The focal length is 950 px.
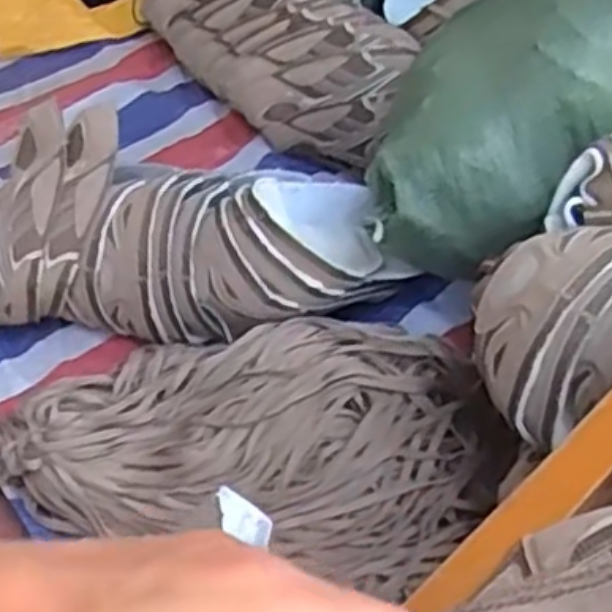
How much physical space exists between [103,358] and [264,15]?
1.933ft

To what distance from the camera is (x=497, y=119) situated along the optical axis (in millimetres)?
956

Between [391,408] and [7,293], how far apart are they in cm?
41.3

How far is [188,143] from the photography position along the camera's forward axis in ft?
4.456

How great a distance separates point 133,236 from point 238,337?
0.156 m

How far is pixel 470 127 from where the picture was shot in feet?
3.178

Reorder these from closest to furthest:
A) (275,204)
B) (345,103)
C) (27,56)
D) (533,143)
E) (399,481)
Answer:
1. (399,481)
2. (533,143)
3. (275,204)
4. (345,103)
5. (27,56)

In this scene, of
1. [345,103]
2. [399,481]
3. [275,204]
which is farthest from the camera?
[345,103]

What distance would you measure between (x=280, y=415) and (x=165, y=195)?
29.1cm

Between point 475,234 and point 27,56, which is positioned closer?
point 475,234

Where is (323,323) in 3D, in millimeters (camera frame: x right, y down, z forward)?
(17, 17, 953)

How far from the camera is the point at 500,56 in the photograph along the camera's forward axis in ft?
3.232

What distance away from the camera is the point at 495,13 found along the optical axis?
3.517 ft

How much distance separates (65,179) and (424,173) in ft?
1.260

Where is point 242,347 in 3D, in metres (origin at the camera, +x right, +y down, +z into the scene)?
(-0.063, 0.041, 0.943)

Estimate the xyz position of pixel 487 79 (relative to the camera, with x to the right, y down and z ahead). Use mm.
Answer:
(183, -229, 977)

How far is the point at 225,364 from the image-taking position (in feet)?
3.076

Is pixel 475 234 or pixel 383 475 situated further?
pixel 475 234

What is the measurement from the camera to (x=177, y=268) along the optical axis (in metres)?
0.984

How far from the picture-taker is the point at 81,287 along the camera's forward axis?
1.001 meters

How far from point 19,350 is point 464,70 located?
0.572 m

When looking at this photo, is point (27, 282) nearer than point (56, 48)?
Yes

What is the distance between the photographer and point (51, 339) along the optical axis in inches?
41.59
